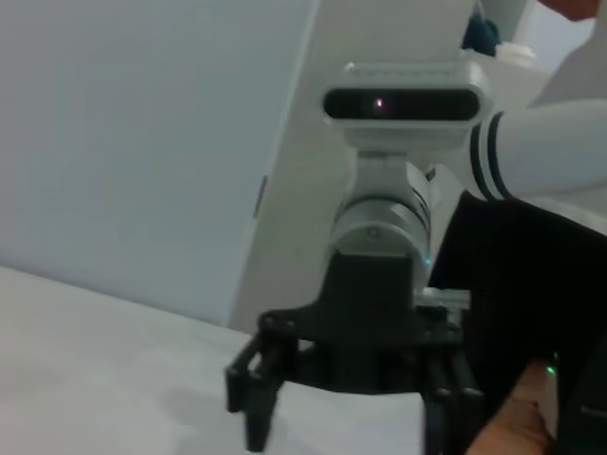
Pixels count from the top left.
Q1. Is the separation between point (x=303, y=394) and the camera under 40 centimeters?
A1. No.

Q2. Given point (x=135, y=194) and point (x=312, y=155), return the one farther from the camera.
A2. point (x=312, y=155)

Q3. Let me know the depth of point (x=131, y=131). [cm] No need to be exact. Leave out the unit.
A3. 81

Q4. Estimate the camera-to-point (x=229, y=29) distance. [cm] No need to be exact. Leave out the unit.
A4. 80

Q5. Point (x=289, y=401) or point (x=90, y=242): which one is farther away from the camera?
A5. point (x=90, y=242)

